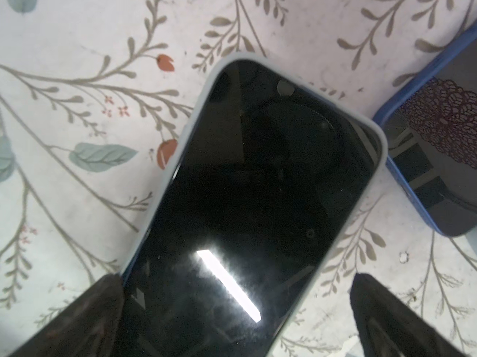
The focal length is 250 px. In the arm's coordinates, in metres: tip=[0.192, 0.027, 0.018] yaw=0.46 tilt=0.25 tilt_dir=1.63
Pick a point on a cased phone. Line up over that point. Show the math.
Cased phone: at (267, 176)
Going straight down, the gripper lands at: (233, 280)
Error right in the image ~ 0.013 m
Error up in the image ~ 0.039 m
Image right, in the arm's axes = (cos(yaw), sin(yaw)) = (cos(0.46), sin(0.46)) = (0.896, 0.444)
Image up, in the arm's axes = (-sin(yaw), cos(yaw)) = (-0.444, 0.896)
Move = error right * image right + error up * image up = 0.013 * (0.896, 0.444) + 0.039 * (-0.444, 0.896) = (-0.006, 0.041) m
Target = tip + move = (0.192, 0.027) + (-0.006, 0.041) = (0.186, 0.068) m
Length of the move = sqrt((-0.006)**2 + 0.041**2) = 0.041 m
Lined up to begin with (within 0.02 m)? 0.041 >= 0.02, so no
